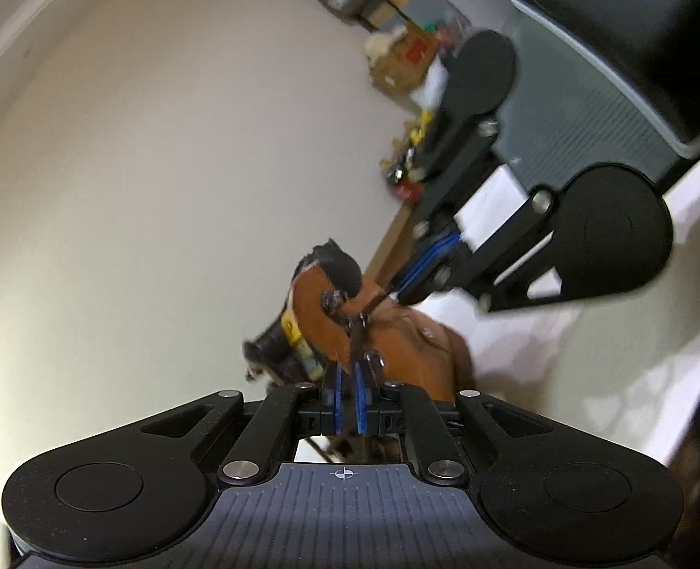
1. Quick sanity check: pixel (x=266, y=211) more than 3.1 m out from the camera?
No.
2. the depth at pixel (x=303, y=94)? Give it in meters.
About 1.7 m.
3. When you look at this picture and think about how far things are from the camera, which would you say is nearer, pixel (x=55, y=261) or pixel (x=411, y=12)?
Pixel (x=55, y=261).
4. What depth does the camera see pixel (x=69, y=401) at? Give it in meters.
About 1.3 m.
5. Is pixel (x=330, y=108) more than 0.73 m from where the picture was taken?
Yes.
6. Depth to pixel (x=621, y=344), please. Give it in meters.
About 0.2 m.
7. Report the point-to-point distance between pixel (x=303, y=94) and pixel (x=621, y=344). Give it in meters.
About 1.9 m.
